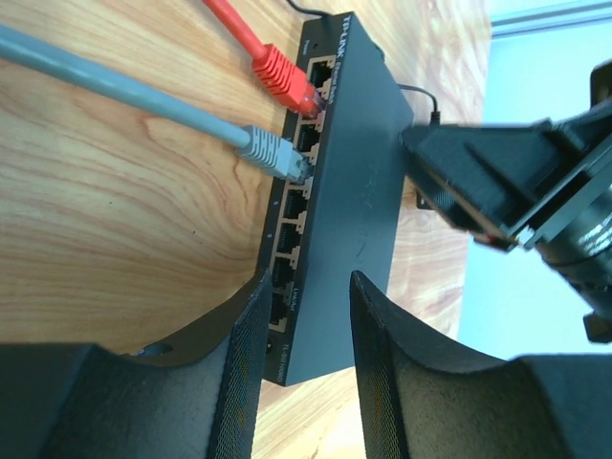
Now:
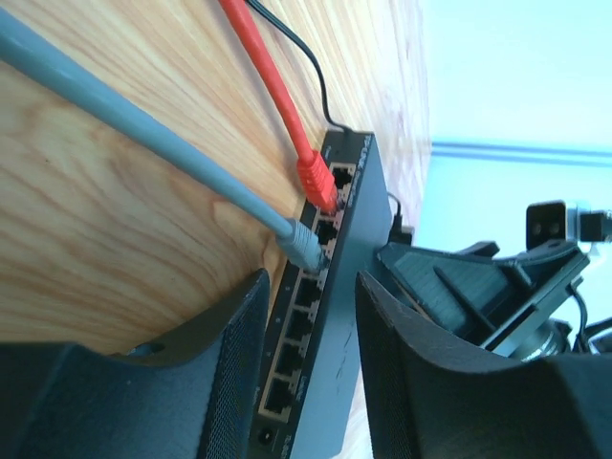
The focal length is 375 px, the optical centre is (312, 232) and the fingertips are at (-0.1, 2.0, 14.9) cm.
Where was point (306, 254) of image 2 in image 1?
[277, 163]
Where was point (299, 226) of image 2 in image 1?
[260, 133]
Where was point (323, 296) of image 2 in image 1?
[310, 205]
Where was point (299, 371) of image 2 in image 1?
[292, 283]
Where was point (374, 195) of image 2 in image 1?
[369, 88]
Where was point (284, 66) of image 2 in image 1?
out of view
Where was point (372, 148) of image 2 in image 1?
[353, 31]
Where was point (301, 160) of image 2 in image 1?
[255, 59]
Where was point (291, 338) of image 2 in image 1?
[282, 252]
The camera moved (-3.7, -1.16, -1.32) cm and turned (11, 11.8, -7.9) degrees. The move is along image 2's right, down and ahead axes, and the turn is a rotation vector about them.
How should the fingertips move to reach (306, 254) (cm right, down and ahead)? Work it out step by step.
Same point in image 1: (277, 163)
Lens distortion: small
With the camera's turn undone = (277, 163) rotated by (-11, -11.8, 7.9) degrees = (203, 225)
Parallax in x = 203 − 306 = -103 px
Pixels from centre = 203 − 312 = -109 px
Depth = (focal length × move right − pixels from centre × move ahead) ÷ parallax = (375 × (-3.7) − (-109) × (-1.32)) ÷ (-103) = (-1387.5 − 143.88) ÷ (-103) = -1531.38 ÷ (-103) = 14.9 cm
Right of the camera = (x − centre x) × depth ÷ focal length = (306 − 312) × 14.9 ÷ 375 = -0.2 cm
Down from the camera = (y − centre y) × depth ÷ focal length = (254 − 232) × 14.9 ÷ 375 = 0.9 cm
From the fingertips = (right, down, depth) − fingertips = (-0.2, 0.9, 14.9) − (-0.1, 2.0, 14.9) = (-0.1, -1.1, 0.0) cm
Is that point where the fingertips would close? maybe
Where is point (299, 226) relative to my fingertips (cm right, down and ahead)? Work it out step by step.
Same point in image 1: (260, 133)
Lens distortion: small
With the camera's turn undone = (260, 133) rotated by (-11, -11.8, 7.9) degrees = (191, 193)
Parallax in x = 191 − 299 = -108 px
Pixels from centre = 191 − 312 = -121 px
Depth = (focal length × move right − pixels from centre × move ahead) ÷ parallax = (375 × (-3.7) − (-121) × (-1.32)) ÷ (-108) = (-1387.5 − 159.72) ÷ (-108) = -1547.22 ÷ (-108) = 14.3 cm
Right of the camera = (x − centre x) × depth ÷ focal length = (299 − 312) × 14.3 ÷ 375 = -0.5 cm
Down from the camera = (y − centre y) × depth ÷ focal length = (226 − 232) × 14.3 ÷ 375 = -0.2 cm
From the fingertips = (right, down, depth) − fingertips = (-0.5, -0.2, 14.3) − (-0.1, 2.0, 14.9) = (-0.4, -2.2, -0.6) cm
Is that point where the fingertips would close? no
